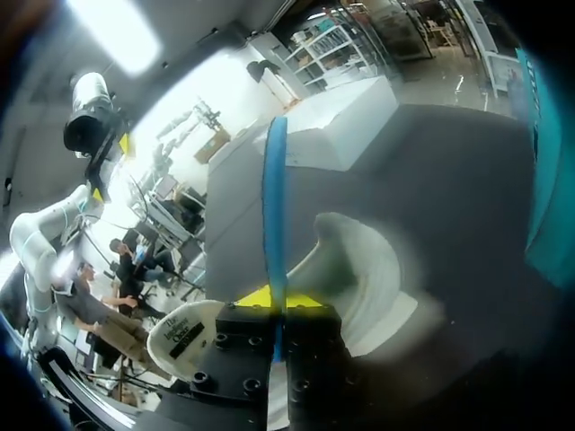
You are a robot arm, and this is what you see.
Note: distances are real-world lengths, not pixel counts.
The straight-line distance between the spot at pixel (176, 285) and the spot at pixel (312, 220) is 2.94 meters.
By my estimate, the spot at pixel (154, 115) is 3.07 meters from the camera.
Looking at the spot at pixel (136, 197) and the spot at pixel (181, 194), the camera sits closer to the spot at pixel (136, 197).
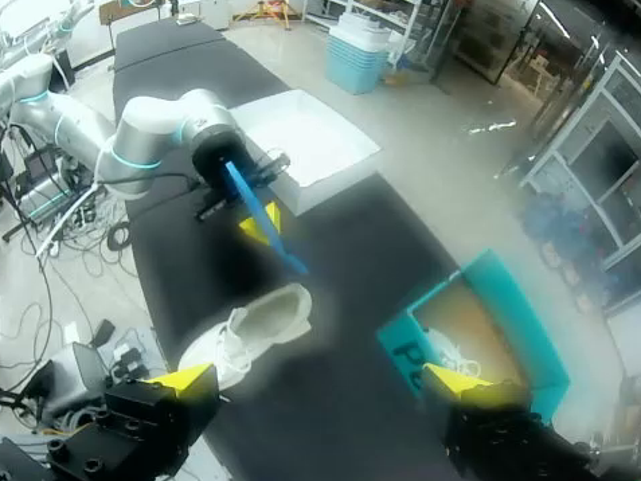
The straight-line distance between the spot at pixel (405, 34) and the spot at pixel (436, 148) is 1.65 meters.
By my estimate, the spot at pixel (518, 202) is 2.16 meters from the camera.
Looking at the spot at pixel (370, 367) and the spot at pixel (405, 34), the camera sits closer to the spot at pixel (370, 367).
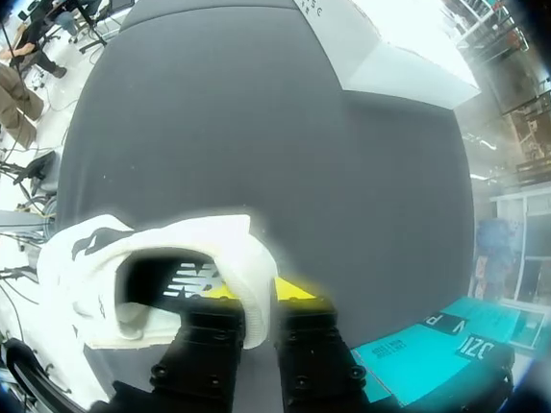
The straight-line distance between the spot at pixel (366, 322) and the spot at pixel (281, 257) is 0.14 meters.
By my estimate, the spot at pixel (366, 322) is 0.20 meters from the camera.
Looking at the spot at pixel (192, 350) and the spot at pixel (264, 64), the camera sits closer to the spot at pixel (192, 350).
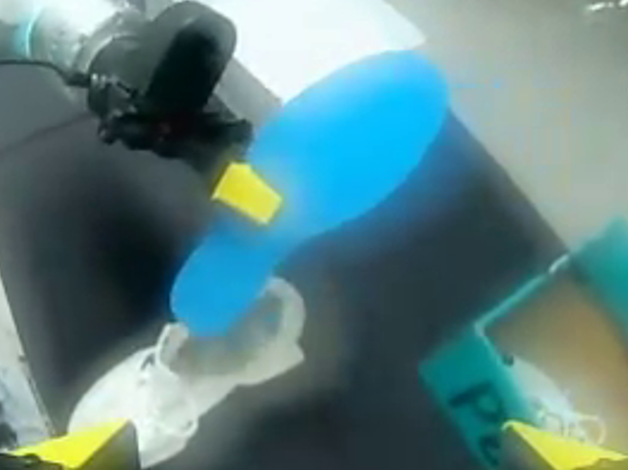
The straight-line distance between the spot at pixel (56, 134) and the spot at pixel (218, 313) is 0.47 meters.
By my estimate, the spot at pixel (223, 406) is 0.52 meters from the camera.
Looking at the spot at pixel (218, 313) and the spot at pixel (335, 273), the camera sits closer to the spot at pixel (218, 313).
